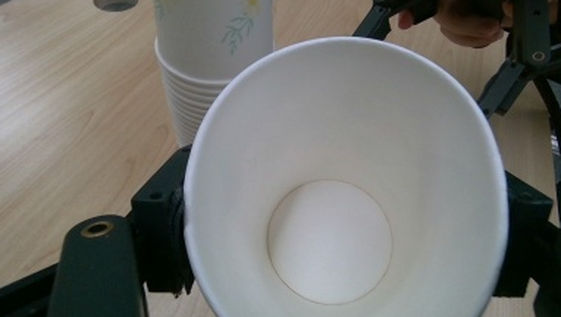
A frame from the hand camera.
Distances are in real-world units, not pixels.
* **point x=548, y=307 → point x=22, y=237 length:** 27.6 centimeters
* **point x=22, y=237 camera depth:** 21.8 centimeters
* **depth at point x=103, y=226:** 6.8 centimeters
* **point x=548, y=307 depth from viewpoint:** 6.3 centimeters
